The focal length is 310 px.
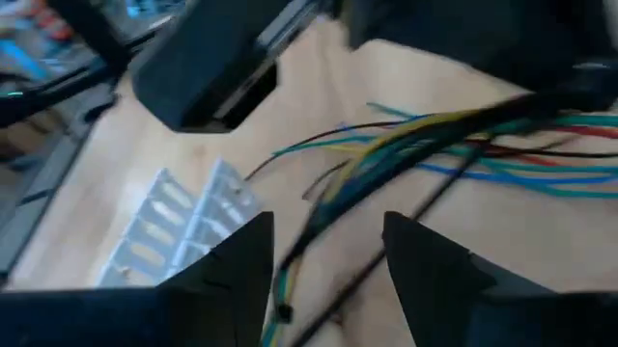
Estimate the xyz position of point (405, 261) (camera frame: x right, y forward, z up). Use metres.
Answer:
(0.027, 0.090, -0.025)

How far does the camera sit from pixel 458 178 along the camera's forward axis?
0.555 ft

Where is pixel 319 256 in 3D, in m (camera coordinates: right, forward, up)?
(0.005, 0.172, -0.046)

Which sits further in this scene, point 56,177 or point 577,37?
point 56,177

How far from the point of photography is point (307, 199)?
20.0cm

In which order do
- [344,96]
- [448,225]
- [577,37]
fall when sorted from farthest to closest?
[344,96], [448,225], [577,37]

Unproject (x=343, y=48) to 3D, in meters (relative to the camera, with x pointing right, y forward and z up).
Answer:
(0.032, 0.296, 0.118)

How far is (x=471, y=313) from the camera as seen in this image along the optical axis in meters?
0.061

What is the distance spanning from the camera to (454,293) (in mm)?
67

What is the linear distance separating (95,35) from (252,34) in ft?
1.745

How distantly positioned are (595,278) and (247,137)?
0.753 ft

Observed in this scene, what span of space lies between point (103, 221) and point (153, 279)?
0.121m

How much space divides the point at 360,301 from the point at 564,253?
0.089m

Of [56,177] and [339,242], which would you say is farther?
[56,177]

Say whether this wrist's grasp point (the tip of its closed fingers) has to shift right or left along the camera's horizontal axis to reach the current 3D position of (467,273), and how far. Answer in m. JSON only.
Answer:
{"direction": "right", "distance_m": 0.022}

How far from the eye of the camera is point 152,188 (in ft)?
0.621

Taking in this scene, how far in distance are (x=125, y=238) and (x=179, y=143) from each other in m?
0.149

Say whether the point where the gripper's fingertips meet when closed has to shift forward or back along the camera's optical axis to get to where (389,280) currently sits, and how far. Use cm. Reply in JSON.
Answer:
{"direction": "forward", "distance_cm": 4.1}

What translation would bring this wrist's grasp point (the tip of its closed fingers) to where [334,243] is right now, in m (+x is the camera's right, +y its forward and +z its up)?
(0.003, 0.064, -0.020)

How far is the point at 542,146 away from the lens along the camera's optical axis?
6.41 inches

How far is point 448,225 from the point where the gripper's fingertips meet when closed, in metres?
0.075

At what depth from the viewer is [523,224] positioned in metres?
0.143

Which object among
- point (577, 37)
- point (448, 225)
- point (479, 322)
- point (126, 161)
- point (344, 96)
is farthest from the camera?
point (126, 161)

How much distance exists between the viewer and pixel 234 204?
0.613 ft

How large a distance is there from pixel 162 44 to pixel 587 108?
0.114 m

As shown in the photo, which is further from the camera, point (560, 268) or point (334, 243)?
point (334, 243)

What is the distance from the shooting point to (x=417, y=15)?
0.088 meters
